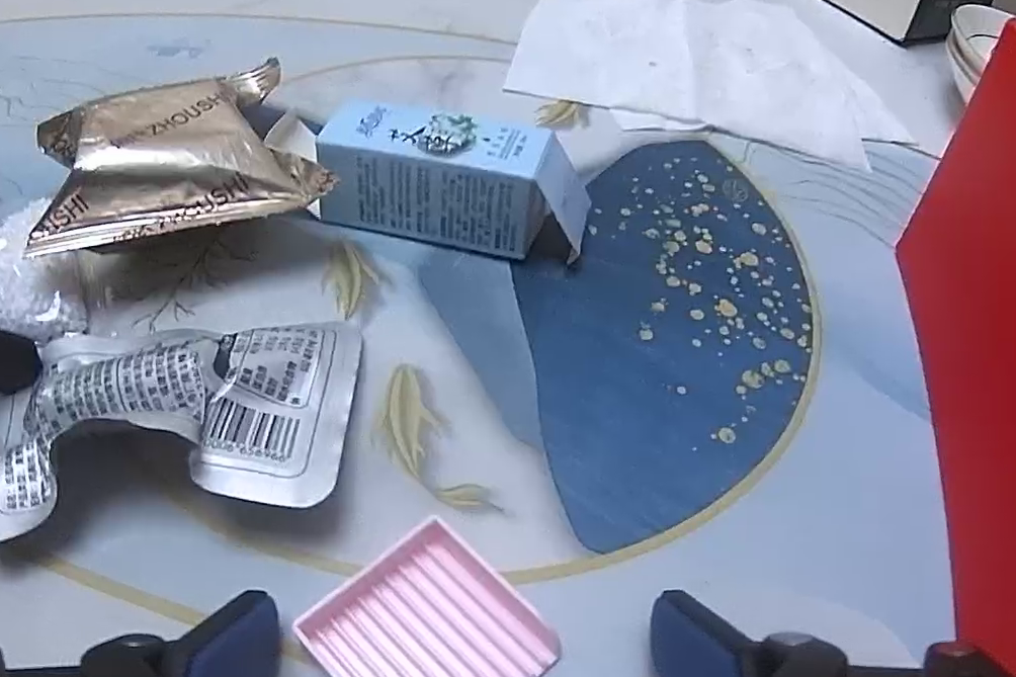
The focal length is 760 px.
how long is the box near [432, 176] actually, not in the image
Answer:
3.5 inches
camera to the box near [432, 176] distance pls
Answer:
8.6 inches
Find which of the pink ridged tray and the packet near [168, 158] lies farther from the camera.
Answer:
the packet
